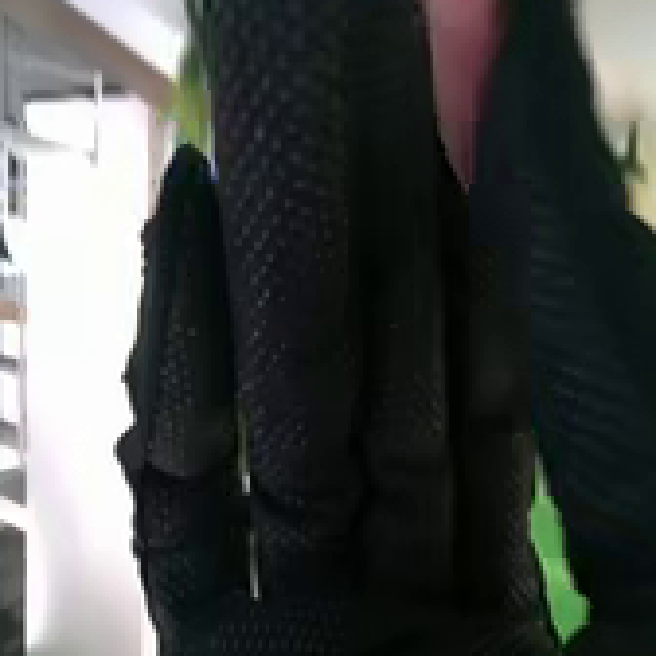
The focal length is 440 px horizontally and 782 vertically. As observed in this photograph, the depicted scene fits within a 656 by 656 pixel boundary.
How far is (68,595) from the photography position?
2.993 m

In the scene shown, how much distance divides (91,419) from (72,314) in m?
0.419

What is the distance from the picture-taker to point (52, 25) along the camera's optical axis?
0.158m

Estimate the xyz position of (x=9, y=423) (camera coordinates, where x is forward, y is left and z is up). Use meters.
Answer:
(4.102, 2.894, -0.494)

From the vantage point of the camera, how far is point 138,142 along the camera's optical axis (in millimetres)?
2862

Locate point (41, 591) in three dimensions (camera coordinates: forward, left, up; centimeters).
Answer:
(306.7, 197.9, -102.7)

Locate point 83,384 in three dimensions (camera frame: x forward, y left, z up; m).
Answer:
(2.960, 1.603, -0.213)

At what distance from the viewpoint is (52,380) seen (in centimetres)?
303.9

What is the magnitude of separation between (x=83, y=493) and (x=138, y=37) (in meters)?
3.270

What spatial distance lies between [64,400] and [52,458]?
0.251m

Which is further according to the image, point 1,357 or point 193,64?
point 1,357

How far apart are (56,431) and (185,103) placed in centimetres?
342.3

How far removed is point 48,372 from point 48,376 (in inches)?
0.59

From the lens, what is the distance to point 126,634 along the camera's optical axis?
2857 millimetres

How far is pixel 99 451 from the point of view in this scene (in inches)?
114.82

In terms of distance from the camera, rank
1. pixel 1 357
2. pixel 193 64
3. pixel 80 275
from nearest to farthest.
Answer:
pixel 193 64 < pixel 80 275 < pixel 1 357

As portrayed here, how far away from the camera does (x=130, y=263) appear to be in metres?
2.867

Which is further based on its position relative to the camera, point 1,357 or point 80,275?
point 1,357

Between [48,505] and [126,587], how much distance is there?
2.240 feet

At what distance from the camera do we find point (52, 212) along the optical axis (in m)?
3.036

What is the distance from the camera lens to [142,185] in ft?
9.356

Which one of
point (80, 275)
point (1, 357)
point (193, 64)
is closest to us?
point (193, 64)
